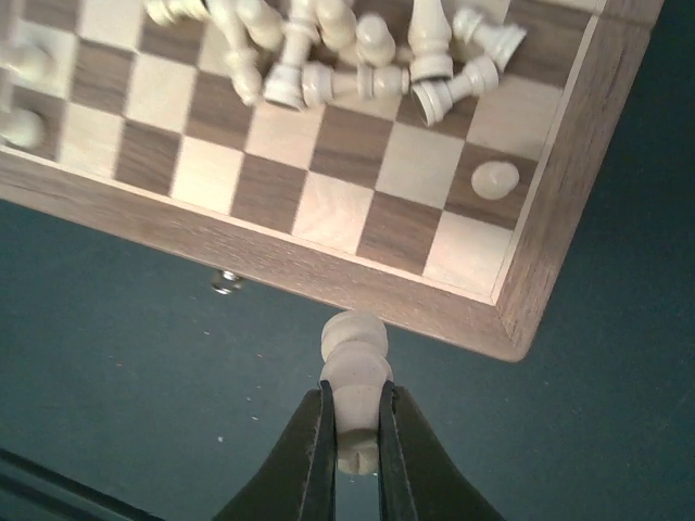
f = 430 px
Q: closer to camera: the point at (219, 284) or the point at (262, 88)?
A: the point at (262, 88)
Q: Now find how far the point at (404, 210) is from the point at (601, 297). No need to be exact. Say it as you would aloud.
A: ten centimetres
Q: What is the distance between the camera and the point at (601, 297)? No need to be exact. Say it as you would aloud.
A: twenty centimetres
